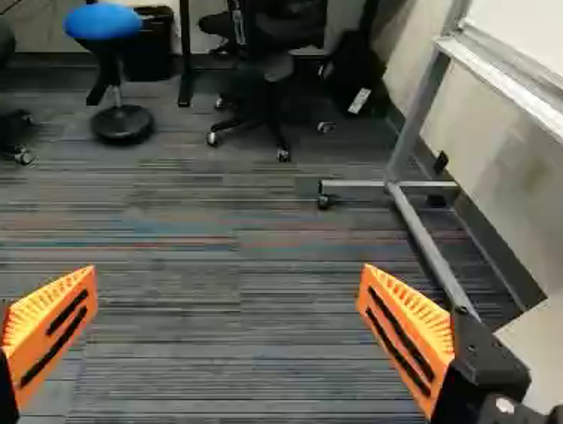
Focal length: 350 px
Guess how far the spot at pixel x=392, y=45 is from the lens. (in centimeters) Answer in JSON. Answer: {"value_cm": 209.1}
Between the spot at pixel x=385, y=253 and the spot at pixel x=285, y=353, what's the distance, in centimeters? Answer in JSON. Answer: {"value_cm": 55.8}
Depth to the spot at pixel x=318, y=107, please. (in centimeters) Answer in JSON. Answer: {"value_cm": 218.2}
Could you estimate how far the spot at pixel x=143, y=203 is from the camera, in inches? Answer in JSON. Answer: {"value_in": 55.1}
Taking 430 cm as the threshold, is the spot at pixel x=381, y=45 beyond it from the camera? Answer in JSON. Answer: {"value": false}
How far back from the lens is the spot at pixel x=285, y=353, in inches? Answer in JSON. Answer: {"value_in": 41.4}
